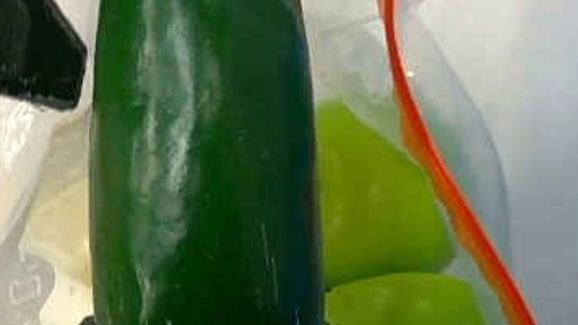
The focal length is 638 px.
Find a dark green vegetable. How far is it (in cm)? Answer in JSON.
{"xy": [205, 183], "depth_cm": 10.3}
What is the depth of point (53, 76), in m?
0.132
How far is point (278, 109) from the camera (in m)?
0.105
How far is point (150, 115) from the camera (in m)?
0.103
